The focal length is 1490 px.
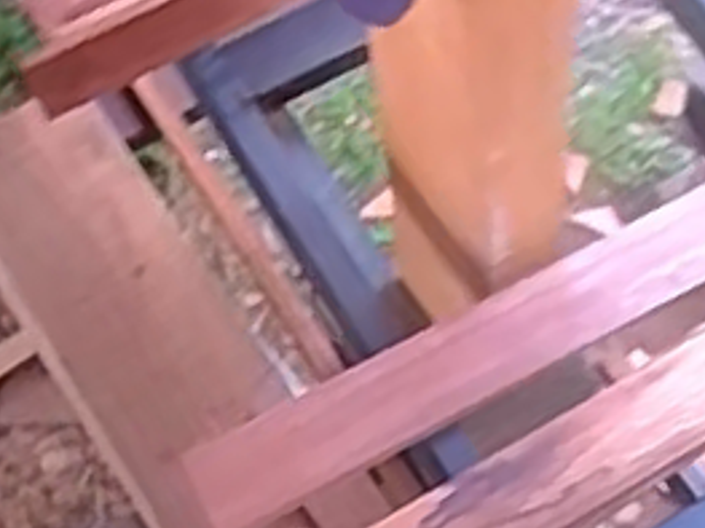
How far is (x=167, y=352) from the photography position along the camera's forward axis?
1.48 meters

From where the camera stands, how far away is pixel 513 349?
1006 millimetres

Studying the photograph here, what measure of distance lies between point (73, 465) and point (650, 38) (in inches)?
44.34

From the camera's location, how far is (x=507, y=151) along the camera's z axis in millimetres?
941

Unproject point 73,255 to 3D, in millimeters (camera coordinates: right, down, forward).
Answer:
(-278, -7, 1515)

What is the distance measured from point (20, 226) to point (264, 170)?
452 mm

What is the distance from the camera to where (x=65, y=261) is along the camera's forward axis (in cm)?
151.6

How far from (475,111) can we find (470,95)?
0.01 m

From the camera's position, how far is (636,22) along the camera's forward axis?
2449 millimetres

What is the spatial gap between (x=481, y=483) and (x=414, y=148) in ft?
0.73

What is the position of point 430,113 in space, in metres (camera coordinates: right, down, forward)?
(0.050, -0.095, 0.952)

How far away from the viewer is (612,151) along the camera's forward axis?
7.907 feet

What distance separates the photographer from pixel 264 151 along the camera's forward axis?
3.806 feet

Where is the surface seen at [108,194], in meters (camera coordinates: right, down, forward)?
(-0.249, -0.070, 1.554)

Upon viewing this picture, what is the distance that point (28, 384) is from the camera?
2.25 metres

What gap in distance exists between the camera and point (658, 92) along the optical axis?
238.1 centimetres
